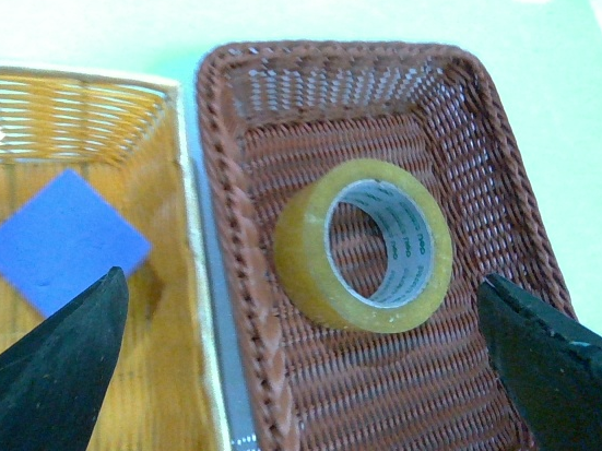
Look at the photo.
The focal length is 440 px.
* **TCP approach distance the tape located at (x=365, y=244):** 8 inches
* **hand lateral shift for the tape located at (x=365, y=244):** right: 3 inches
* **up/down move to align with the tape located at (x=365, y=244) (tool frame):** down: 5 inches
